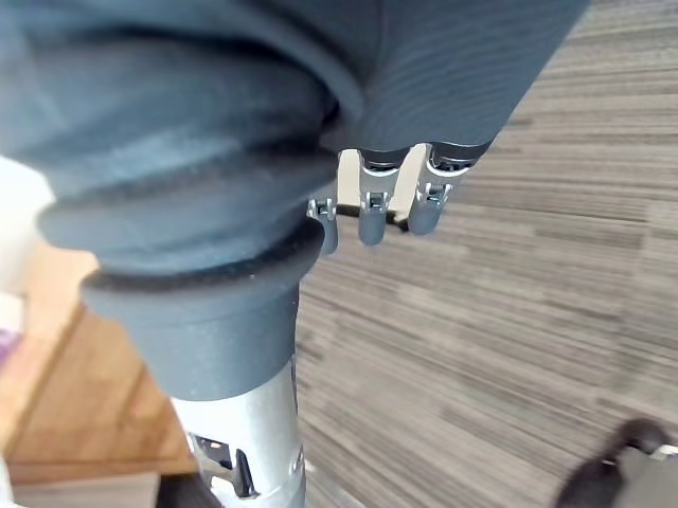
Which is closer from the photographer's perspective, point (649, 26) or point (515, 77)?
point (515, 77)

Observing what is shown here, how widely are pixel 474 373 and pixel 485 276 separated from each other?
0.563ft

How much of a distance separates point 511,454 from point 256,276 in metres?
0.57

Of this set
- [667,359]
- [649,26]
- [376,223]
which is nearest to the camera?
[376,223]

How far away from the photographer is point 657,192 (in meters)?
0.50

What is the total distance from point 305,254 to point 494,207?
2.095ft

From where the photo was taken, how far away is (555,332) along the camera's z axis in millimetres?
500

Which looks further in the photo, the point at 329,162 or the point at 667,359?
the point at 667,359

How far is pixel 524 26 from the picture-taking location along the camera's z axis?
0.06 metres

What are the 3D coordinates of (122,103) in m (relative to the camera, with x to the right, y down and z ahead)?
(-0.029, -0.023, 0.045)

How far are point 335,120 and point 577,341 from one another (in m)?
0.57

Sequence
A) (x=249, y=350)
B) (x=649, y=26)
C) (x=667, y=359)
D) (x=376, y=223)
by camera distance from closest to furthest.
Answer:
(x=249, y=350) → (x=376, y=223) → (x=667, y=359) → (x=649, y=26)

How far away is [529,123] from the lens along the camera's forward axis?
2.064 ft

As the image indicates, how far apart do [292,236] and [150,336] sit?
34mm

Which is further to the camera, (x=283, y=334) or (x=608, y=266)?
(x=608, y=266)

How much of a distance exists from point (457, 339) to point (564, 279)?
0.20 m

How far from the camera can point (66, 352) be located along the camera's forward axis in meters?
0.46

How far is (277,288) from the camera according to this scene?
2.52 inches

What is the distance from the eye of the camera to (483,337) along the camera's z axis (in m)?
0.55

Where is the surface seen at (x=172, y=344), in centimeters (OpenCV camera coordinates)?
(-3.2, 1.5, 6.3)

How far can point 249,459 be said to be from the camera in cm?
7.5

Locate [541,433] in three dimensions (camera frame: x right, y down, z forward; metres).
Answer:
(0.307, 0.244, 0.465)

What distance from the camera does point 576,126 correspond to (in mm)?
585
